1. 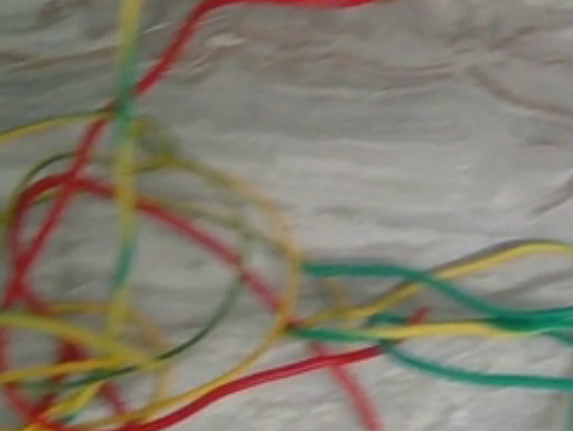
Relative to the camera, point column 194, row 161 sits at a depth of 0.25 m.
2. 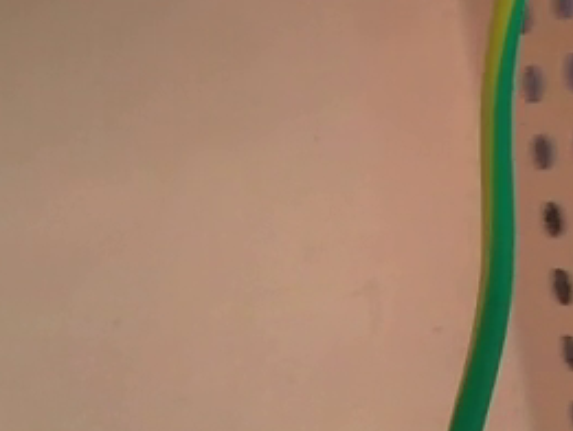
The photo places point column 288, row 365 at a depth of 0.18 m.
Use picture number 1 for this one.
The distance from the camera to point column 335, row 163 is 0.25 m.
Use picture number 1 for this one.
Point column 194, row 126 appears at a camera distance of 0.25 m.
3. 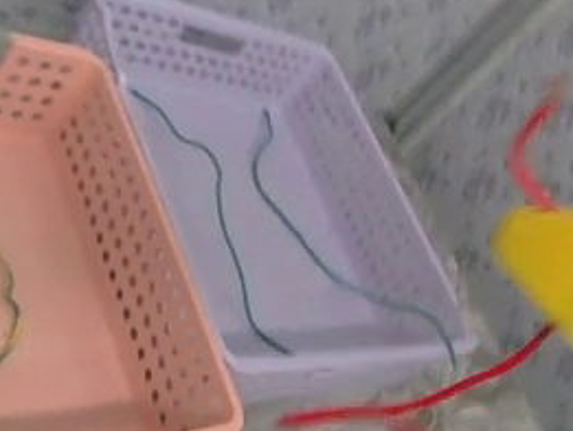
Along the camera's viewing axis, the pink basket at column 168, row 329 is 0.55 m out.
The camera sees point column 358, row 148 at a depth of 0.80 m.
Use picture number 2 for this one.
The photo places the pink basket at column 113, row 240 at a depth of 0.17 m.
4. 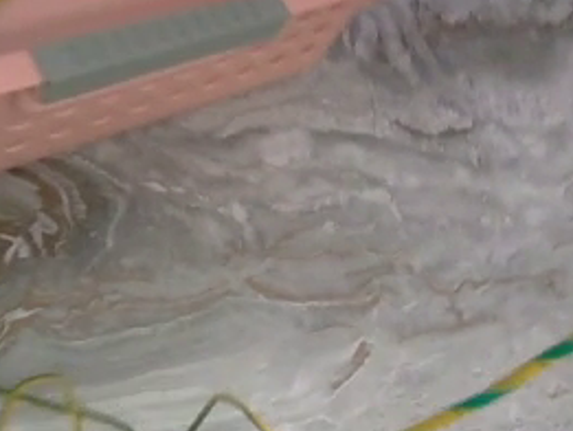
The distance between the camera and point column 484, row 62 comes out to 0.41 m.
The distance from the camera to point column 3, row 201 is 0.31 m.
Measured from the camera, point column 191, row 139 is 0.34 m away.
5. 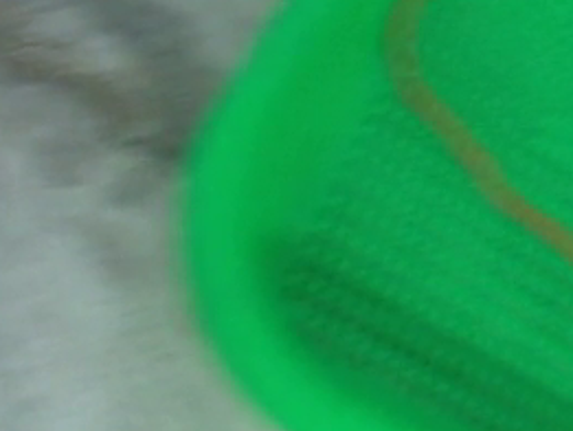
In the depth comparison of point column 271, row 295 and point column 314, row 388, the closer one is point column 314, row 388.
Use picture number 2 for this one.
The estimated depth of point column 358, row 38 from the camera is 0.19 m.
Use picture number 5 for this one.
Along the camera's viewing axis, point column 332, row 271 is 0.32 m out.
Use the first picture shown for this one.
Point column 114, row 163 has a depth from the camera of 0.24 m.
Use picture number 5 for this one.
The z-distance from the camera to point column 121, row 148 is 0.32 m.
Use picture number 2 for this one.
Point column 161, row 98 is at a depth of 0.18 m.
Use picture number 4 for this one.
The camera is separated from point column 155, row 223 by 0.32 m.
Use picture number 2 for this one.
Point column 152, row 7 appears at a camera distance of 0.18 m.
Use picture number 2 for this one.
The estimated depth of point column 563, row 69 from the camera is 0.17 m.
